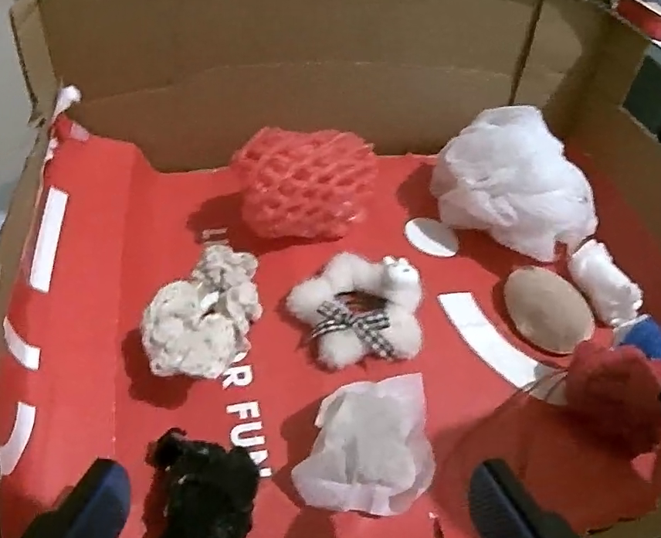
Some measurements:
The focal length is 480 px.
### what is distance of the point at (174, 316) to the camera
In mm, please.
157

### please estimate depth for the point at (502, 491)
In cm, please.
8.8

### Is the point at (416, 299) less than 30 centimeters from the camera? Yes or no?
yes

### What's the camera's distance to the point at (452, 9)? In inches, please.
9.4

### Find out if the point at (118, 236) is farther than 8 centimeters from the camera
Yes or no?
yes

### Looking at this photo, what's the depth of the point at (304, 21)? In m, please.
0.229

